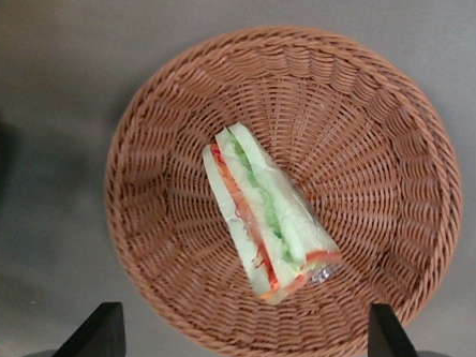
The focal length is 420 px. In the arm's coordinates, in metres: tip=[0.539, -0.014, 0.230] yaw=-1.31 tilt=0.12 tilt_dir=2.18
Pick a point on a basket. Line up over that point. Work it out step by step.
Basket: at (363, 160)
Going straight down, the gripper lands at: (282, 211)
Error right in the image ≈ 0.063 m
Error up in the image ≈ 0.023 m
Image right, in the arm's axes = (cos(yaw), sin(yaw)) = (cos(-1.31), sin(-1.31)) = (0.258, -0.966)
Image up, in the arm's axes = (-sin(yaw), cos(yaw)) = (0.966, 0.258)
Move = error right × image right + error up × image up = 0.063 × (0.258, -0.966) + 0.023 × (0.966, 0.258) = (0.038, -0.055) m
New position = tip + move = (0.539, -0.014) + (0.038, -0.055) = (0.577, -0.069) m
Length of the move = √(0.038² + (-0.055)²) = 0.067 m
Lined up to begin with (within 0.02 m)? 0.067 ≥ 0.02, so no
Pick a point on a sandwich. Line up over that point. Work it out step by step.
Sandwich: at (265, 214)
Going straight down, the gripper lands at: (282, 211)
Error right in the image ≈ -0.012 m
Error up in the image ≈ -0.003 m
Image right, in the arm's axes = (cos(yaw), sin(yaw)) = (cos(-1.31), sin(-1.31)) = (0.258, -0.966)
Image up, in the arm's axes = (-sin(yaw), cos(yaw)) = (0.966, 0.258)
Move = error right × image right + error up × image up = -0.012 × (0.258, -0.966) + (-0.003) × (0.966, 0.258) = (-0.006, 0.011) m
New position = tip + move = (0.539, -0.014) + (-0.006, 0.011) = (0.533, -0.003) m
Length of the move = √((-0.006)² + 0.011²) = 0.013 m
Lined up to begin with (within 0.02 m)? 0.013 < 0.02, so yes
